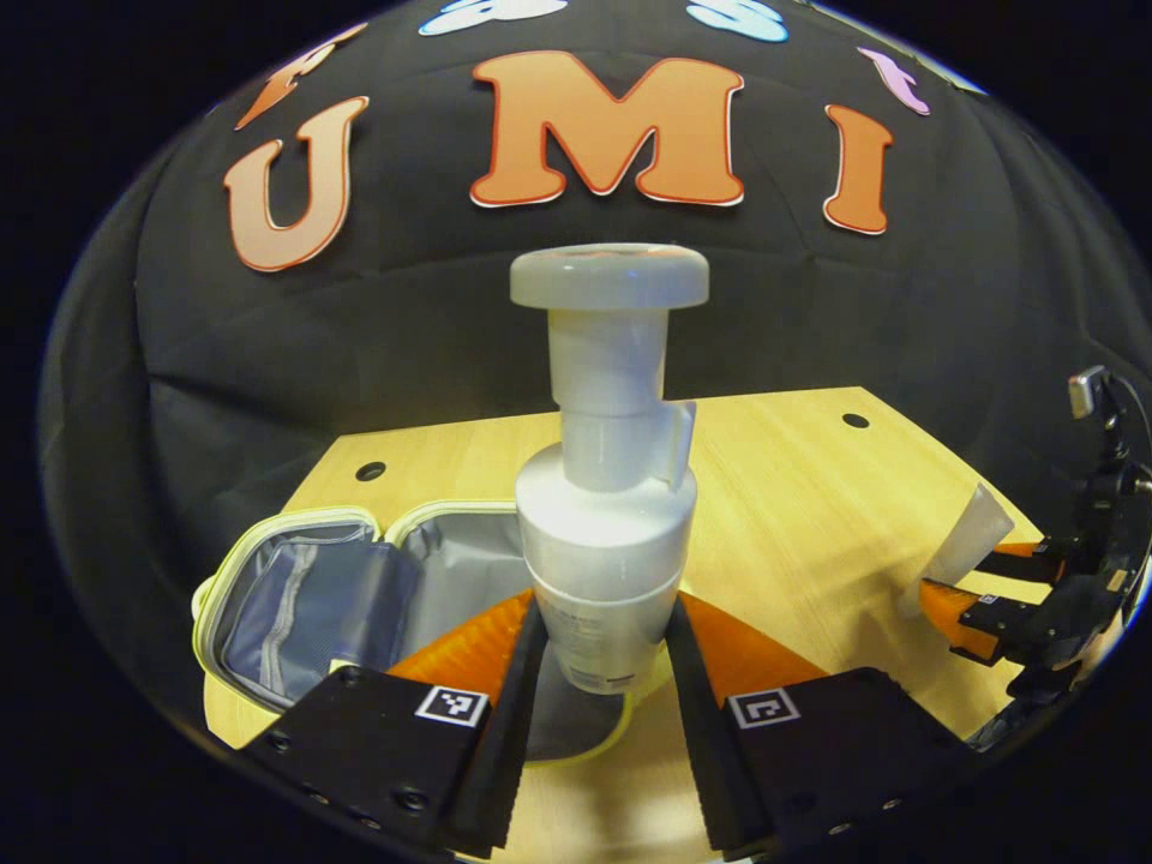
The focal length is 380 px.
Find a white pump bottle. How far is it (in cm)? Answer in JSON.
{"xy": [606, 484], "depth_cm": 8.7}
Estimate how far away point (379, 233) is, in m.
0.393
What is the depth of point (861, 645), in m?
0.263
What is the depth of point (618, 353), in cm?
6.9
